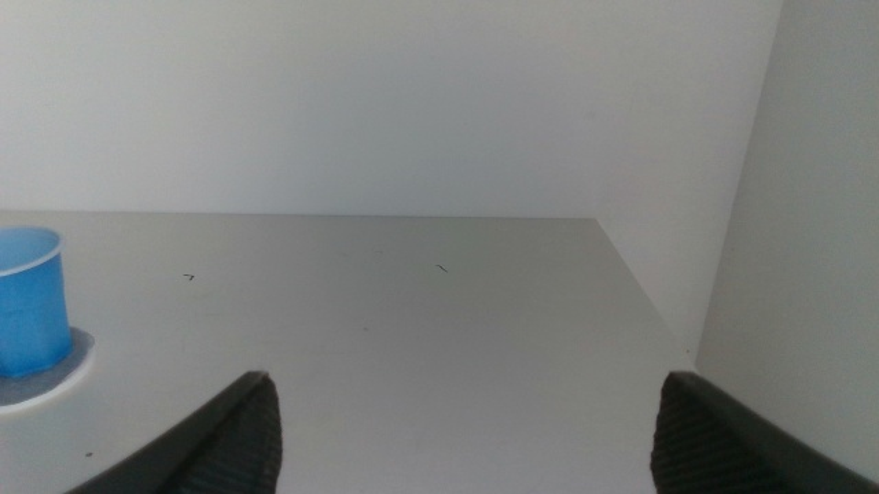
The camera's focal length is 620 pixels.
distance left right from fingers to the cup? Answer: Left by 26.0 centimeters.
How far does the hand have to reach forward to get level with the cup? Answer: 24.5 centimeters.
